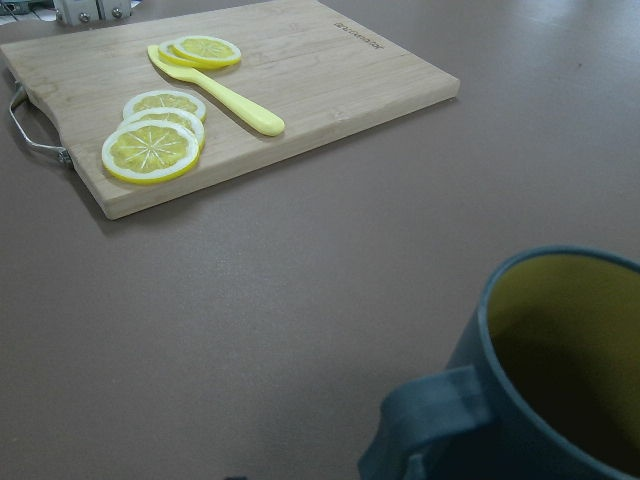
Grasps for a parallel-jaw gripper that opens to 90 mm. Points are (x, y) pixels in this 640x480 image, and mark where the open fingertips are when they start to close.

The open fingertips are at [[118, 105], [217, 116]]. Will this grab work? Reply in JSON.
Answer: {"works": false, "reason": "slips"}

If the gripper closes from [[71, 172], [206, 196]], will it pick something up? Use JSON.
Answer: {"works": false, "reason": "slips"}

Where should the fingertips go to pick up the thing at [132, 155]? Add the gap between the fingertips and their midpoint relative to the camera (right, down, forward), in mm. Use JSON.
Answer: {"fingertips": [[94, 142], [219, 152]], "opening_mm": 80, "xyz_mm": [-107, -63, 305]}

